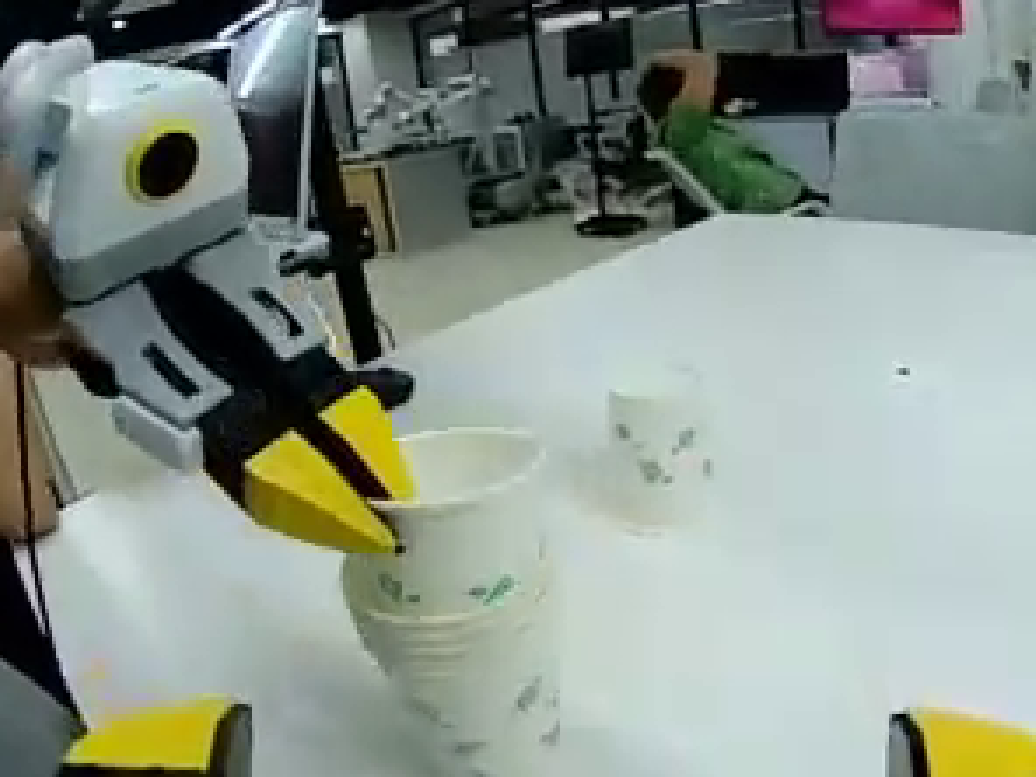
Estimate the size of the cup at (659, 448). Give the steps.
True span ≈ 9.0 cm
Endpoints: (659, 372), (659, 526)
Apparent span = 526 − 372 = 154 px
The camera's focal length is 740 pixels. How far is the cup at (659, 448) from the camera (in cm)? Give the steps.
Distance from the camera = focal length × true span / apparent span = 740 × 9.0 / 154 = 43.2 cm
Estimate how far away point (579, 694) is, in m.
0.31
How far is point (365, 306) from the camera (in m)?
0.84
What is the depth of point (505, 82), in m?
5.54
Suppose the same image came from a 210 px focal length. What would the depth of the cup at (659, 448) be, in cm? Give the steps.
Distance from the camera = focal length × true span / apparent span = 210 × 9.0 / 154 = 12.3 cm
